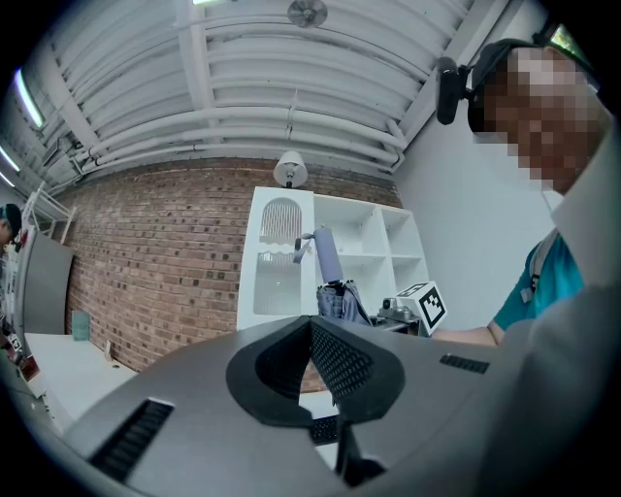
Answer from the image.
How far do you reckon the spot at pixel column 296, row 208 is from the umbrella at column 334, row 291? Answer in cm. Format: JSON
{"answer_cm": 53.7}
Which is closer: the umbrella at column 334, row 291, the spot at pixel column 283, row 125? Format: JSON
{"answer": "umbrella at column 334, row 291"}
Estimate the distance from the camera to the spot at pixel column 255, row 170. Answer in cm. Format: JSON
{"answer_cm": 111.6}
